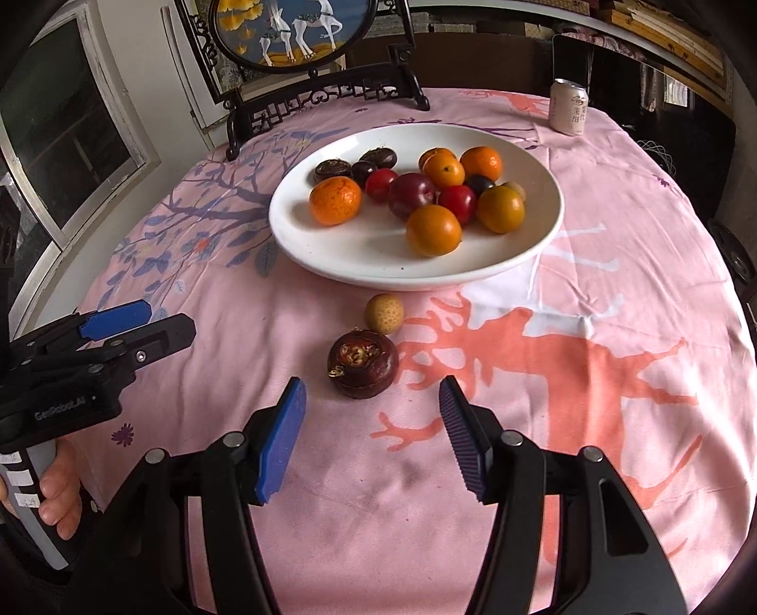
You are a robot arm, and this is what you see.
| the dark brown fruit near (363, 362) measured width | 1.5in |
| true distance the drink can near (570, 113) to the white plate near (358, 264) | 16.6in |
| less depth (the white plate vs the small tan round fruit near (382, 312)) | the small tan round fruit |
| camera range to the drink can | 11.6in |
